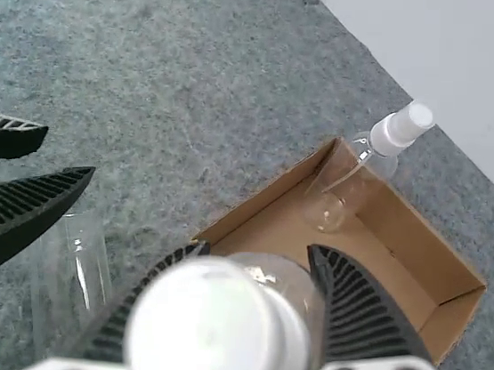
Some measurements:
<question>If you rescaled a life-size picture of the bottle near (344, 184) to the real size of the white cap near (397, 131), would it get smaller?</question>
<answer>yes</answer>
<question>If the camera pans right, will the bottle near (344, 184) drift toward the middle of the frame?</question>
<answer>yes</answer>
